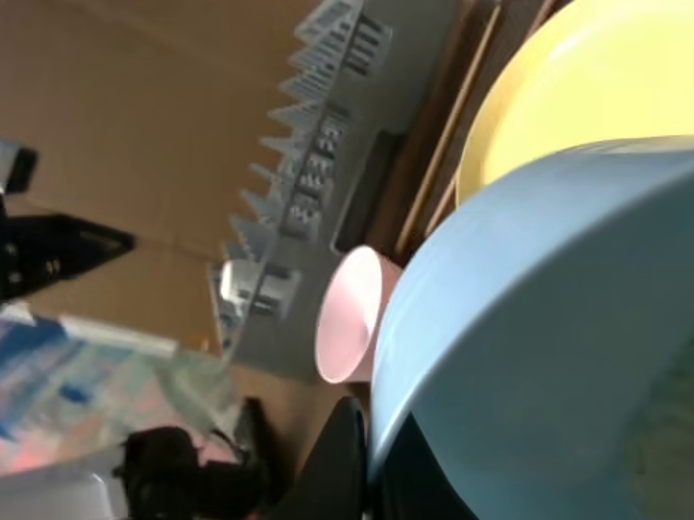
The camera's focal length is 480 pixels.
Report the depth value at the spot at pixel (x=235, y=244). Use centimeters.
Roughly 90.6 cm.
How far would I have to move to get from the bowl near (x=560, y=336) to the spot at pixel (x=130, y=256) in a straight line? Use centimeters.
Roughly 100.4 cm.
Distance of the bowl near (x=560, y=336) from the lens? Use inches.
Roughly 4.8 in.
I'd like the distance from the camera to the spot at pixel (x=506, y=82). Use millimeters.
Roughly 349 mm.
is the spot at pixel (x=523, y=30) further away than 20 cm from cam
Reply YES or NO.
YES.
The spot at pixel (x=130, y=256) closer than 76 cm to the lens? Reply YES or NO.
NO.
